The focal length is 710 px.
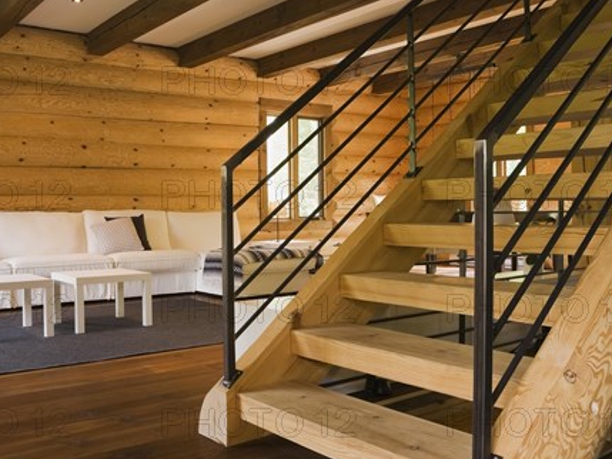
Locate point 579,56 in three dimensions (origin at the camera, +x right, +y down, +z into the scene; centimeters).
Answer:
(136, -86, 356)

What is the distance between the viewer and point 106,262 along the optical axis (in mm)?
6100

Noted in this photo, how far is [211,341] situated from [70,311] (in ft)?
5.87

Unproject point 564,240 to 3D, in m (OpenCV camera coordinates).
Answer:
(0.86, 0.04, 2.37)

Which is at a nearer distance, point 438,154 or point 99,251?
point 438,154

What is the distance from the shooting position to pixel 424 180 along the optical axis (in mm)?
3101

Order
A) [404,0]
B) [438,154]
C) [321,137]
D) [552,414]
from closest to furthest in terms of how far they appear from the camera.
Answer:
[552,414], [438,154], [404,0], [321,137]

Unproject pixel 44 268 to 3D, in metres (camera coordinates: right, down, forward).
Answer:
(-2.13, 0.32, 5.80)

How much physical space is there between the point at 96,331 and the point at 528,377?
355 centimetres

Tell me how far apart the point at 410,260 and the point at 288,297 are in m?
1.03

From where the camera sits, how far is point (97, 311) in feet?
18.6

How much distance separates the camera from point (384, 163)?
33.4 feet

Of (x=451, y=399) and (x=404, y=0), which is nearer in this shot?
(x=451, y=399)

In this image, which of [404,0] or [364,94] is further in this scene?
[364,94]

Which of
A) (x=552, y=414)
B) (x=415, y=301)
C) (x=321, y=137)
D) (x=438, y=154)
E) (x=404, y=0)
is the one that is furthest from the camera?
(x=321, y=137)

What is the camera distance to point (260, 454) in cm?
237

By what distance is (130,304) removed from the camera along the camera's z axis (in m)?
6.11

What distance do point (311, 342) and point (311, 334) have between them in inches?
1.2

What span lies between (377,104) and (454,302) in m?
7.85

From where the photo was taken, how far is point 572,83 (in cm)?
366

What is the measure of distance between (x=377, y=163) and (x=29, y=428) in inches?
308

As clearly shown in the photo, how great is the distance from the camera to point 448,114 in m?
10.4

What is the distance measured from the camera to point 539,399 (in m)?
1.77
